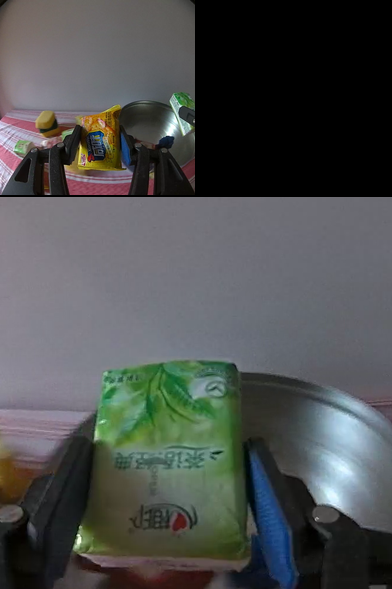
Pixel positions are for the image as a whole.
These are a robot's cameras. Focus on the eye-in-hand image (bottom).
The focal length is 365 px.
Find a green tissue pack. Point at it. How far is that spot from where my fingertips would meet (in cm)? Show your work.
Where the fingertips would meet: at (168, 456), depth ≈ 12.9 cm
Green tissue pack: at (166, 464), depth ≈ 10.3 cm
Forward = object depth - fingertip depth = 10.3 - 12.9 = -2.6 cm
Right of the fingertips ≈ -0.1 cm
Down from the fingertips ≈ -0.5 cm
Distance = sqrt(forward^2 + right^2 + down^2) = sqrt((-2.6)^2 + (-0.1)^2 + (-0.5)^2) = 2.6 cm
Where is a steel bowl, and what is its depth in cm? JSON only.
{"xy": [364, 458], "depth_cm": 23.4}
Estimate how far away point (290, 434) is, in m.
0.28
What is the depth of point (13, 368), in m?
0.39
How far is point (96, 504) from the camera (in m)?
0.10
